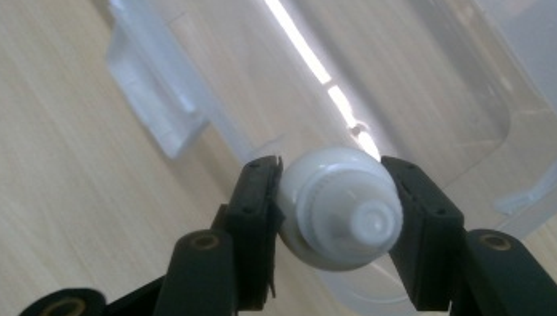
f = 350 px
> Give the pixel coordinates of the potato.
No potato visible
> Which is the closer of the two, the point at (84,234) or the small white cap?
small white cap
> What's the distance from my viewpoint to the point at (282,276) in cm? Number only.
25
